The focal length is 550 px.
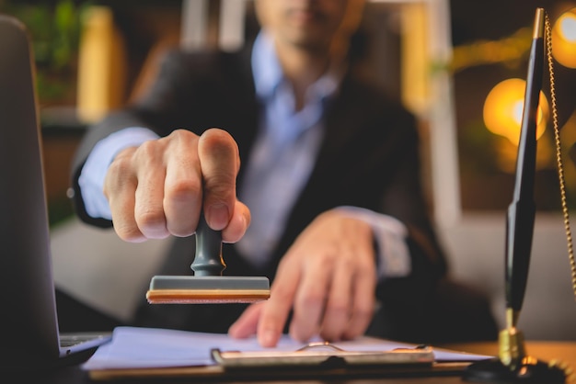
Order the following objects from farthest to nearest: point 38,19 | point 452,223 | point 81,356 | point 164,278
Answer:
point 452,223
point 38,19
point 81,356
point 164,278

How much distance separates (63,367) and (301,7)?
2.23ft

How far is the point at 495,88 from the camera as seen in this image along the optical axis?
5.08 ft

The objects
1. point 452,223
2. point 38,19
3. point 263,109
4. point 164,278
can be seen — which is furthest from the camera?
point 452,223

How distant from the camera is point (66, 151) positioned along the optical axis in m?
1.54

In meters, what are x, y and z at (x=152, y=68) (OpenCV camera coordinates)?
(-0.38, -0.34, 1.52)

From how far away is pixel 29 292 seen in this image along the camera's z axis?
26 centimetres

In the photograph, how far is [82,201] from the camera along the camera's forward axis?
35cm

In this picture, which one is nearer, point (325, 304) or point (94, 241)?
point (325, 304)

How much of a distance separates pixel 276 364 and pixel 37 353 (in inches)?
4.7

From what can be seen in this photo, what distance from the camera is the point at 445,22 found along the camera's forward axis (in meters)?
1.54

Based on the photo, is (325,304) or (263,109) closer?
(325,304)

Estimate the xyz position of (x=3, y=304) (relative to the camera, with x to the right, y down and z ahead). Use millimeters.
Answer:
(-134, 53, 256)

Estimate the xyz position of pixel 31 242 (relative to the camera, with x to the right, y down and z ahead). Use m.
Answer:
(-0.12, 0.02, 0.26)

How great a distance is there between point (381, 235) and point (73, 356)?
13.4 inches

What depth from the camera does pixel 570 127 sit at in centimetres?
133

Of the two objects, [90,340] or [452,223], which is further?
[452,223]

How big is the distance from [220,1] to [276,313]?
135 cm

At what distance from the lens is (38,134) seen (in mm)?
261

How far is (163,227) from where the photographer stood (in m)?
0.25

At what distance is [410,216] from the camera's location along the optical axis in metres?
0.87

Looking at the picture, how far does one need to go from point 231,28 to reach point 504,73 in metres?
0.80

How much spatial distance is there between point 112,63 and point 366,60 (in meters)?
0.70
